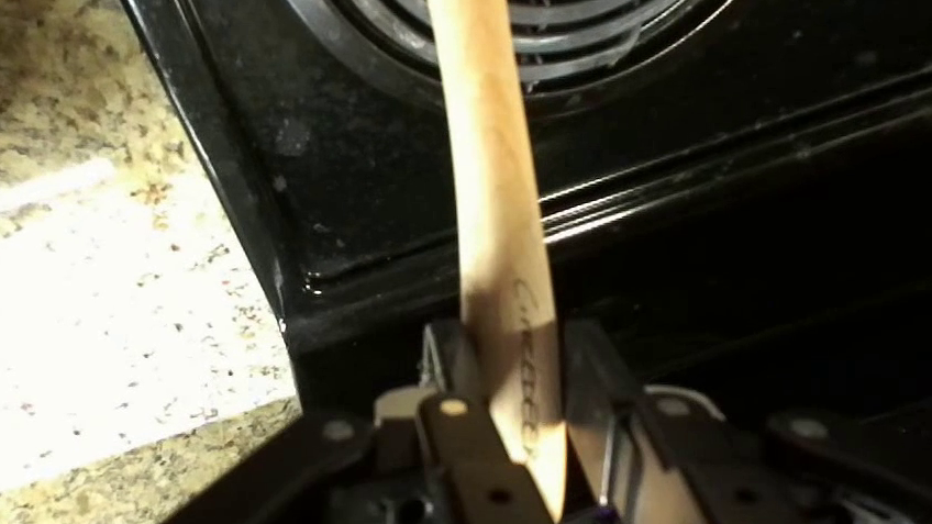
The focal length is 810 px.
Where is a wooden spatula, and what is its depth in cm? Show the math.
Position in the image: (506, 280)
Edge pixels: (457, 214), (537, 202)
Size in pixels = √((537 - 457)² + (214 - 202)²) = 81 px
Physical size ≈ 1.6 cm
Depth = focal length × physical size / size in pixels = 810 × 1.6 / 81 = 16.0 cm
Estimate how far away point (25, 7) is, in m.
0.329
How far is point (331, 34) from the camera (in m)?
0.302
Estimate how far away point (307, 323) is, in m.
0.376
